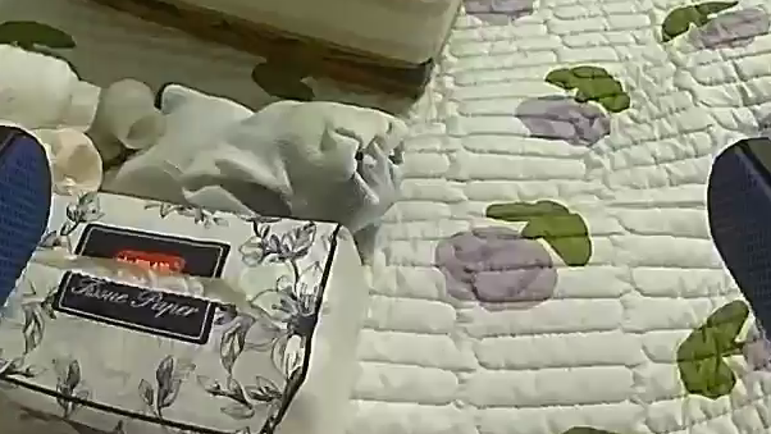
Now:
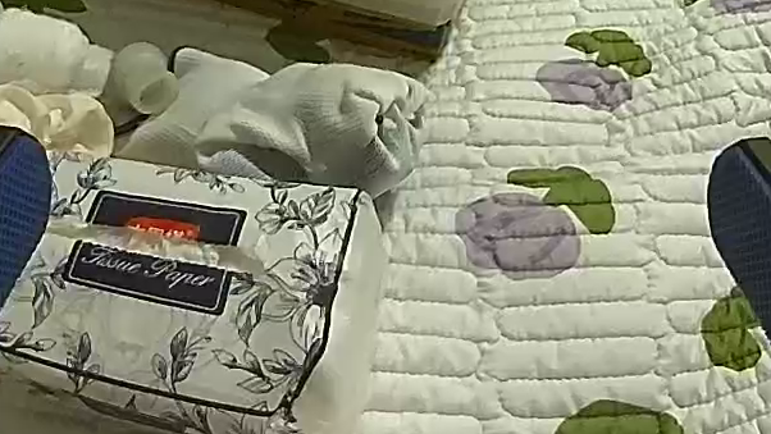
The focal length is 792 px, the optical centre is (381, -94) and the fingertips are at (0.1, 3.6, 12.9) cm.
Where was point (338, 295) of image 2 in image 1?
[319, 325]
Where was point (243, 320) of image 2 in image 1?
[226, 349]
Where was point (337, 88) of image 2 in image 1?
[318, 126]
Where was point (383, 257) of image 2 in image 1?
[363, 289]
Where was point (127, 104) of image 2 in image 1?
[115, 139]
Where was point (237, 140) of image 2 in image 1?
[221, 175]
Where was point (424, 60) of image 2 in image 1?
[407, 97]
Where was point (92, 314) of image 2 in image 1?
[81, 342]
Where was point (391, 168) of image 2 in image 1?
[371, 203]
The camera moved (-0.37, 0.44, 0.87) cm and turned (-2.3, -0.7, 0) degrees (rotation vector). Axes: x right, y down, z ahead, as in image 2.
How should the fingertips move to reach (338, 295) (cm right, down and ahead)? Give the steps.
In image 1: (319, 325)
Lens distortion: too large to triangulate
Depth by eye ≈ 20.7 cm
Right of the camera ≈ -1.2 cm
Down from the camera ≈ 11.1 cm
From the fingertips = (right, down, depth) - fingertips = (-1.2, 11.1, 20.7) - (0.1, 3.6, 12.9) = (-1.3, 7.5, 7.8) cm
Is that point where the fingertips would close? no
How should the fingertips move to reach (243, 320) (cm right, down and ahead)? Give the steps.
In image 1: (226, 349)
Lens distortion: too large to triangulate
Depth by eye ≈ 19.7 cm
Right of the camera ≈ -3.9 cm
Down from the camera ≈ 11.6 cm
From the fingertips = (right, down, depth) - fingertips = (-3.9, 11.6, 19.7) - (0.1, 3.6, 12.9) = (-4.0, 8.0, 6.8) cm
Is that point where the fingertips would close? no
